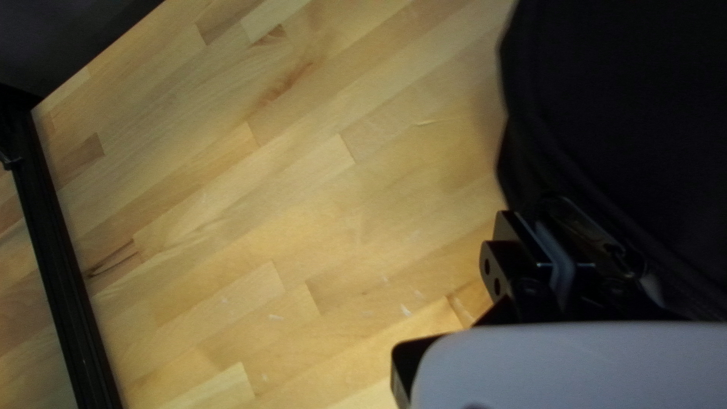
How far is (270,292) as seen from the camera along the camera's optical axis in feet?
0.996

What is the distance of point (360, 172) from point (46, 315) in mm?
325

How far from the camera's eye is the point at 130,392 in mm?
330

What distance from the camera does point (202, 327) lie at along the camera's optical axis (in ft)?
1.041

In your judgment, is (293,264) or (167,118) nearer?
(293,264)

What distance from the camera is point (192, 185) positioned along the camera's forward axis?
338 mm

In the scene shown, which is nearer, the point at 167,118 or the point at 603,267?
the point at 603,267

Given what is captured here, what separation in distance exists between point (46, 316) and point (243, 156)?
24.4 cm

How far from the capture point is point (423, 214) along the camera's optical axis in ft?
0.908

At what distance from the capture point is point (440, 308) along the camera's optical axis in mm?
265

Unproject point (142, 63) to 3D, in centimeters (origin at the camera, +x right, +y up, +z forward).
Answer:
(-20.5, 14.0, 37.2)

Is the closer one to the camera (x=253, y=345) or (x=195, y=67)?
(x=253, y=345)

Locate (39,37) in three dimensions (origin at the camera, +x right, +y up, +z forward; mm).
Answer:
(-396, 215, 488)

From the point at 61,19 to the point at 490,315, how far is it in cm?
60.8

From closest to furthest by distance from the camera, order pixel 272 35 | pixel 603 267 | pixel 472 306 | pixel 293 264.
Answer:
pixel 603 267, pixel 472 306, pixel 293 264, pixel 272 35

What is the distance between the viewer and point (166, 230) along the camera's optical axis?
339 millimetres

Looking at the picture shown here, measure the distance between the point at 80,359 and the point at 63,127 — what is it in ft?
0.735

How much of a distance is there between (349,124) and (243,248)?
12.8cm

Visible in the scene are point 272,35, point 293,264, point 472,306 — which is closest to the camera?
point 472,306

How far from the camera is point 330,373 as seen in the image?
28.2cm

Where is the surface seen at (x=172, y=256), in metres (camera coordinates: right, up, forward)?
(-0.158, -0.038, 0.334)

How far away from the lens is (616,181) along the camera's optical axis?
157mm

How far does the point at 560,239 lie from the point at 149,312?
0.326 metres
